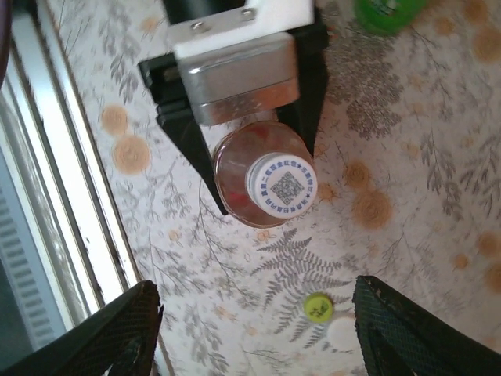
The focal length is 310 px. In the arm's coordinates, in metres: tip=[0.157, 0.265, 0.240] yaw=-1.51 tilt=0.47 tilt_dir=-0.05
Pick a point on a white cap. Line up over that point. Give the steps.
White cap: at (342, 333)
Where the gripper would land: (244, 220)
Gap right in the picture ≈ 0.106 m
Gap up in the picture ≈ -0.127 m
Picture right, in the arm's axes = (cos(yaw), sin(yaw)) = (cos(-1.51), sin(-1.51)) = (0.061, -0.998)
Picture up, in the arm's axes = (-sin(yaw), cos(yaw)) = (0.998, 0.061)
Move = gap right · picture right + gap up · picture up = 0.106 · (0.061, -0.998) + (-0.127) · (0.998, 0.061) = (-0.120, -0.114) m
Goal = tip + move = (0.157, 0.265) + (-0.120, -0.114) = (0.037, 0.151) m
Length of the move = √((-0.120)² + (-0.114)²) = 0.166 m
Lined up before the move (within 0.02 m)? 0.166 ≥ 0.02, so no
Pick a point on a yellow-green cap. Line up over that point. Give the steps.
Yellow-green cap: at (318, 307)
Where the gripper would land: (244, 220)
Gap right in the picture ≈ 0.077 m
Gap up in the picture ≈ -0.095 m
Picture right, in the arm's axes = (cos(yaw), sin(yaw)) = (cos(-1.51), sin(-1.51)) = (0.061, -0.998)
Picture up, in the arm's axes = (-sin(yaw), cos(yaw)) = (0.998, 0.061)
Move = gap right · picture right + gap up · picture up = 0.077 · (0.061, -0.998) + (-0.095) · (0.998, 0.061) = (-0.090, -0.083) m
Goal = tip + move = (0.157, 0.265) + (-0.090, -0.083) = (0.067, 0.182) m
Length of the move = √((-0.090)² + (-0.083)²) = 0.122 m
Lined up before the move (within 0.02 m)? 0.122 ≥ 0.02, so no
